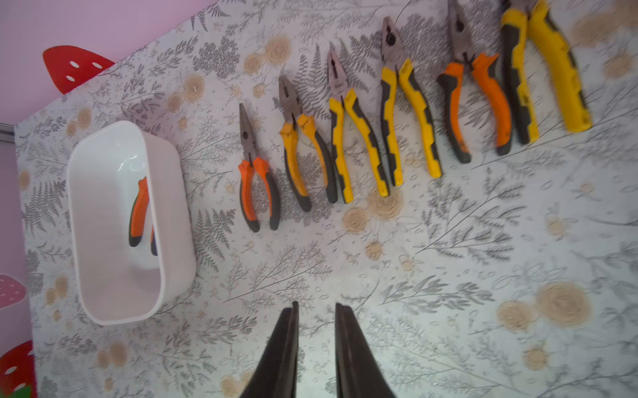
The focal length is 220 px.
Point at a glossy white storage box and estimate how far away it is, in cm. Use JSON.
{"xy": [127, 279], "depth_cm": 35.8}
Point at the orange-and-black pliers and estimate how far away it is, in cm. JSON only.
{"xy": [481, 62], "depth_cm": 22.2}
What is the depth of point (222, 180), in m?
0.333
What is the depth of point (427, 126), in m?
0.237
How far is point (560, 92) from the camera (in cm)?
21.2
